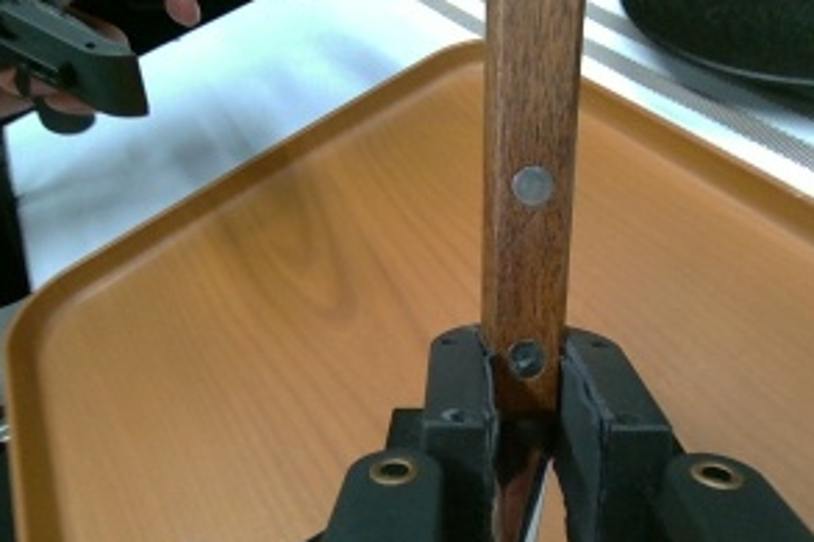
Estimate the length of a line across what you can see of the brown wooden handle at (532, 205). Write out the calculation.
Physical size ≈ 1.1 cm
Edge pixels: (486, 204), (572, 206)
Size in pixels = √((572 − 486)² + (206 − 204)²) = 86 px
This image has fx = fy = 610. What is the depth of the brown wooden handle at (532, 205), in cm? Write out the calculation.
Depth = focal length × physical size ÷ size in pixels = 610 × 1.1 ÷ 86 = 7.8 cm
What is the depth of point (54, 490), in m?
0.213
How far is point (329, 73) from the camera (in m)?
0.350
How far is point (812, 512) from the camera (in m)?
0.150
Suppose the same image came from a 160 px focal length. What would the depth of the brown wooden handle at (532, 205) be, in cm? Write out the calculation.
Depth = focal length × physical size ÷ size in pixels = 160 × 1.1 ÷ 86 = 2.0 cm
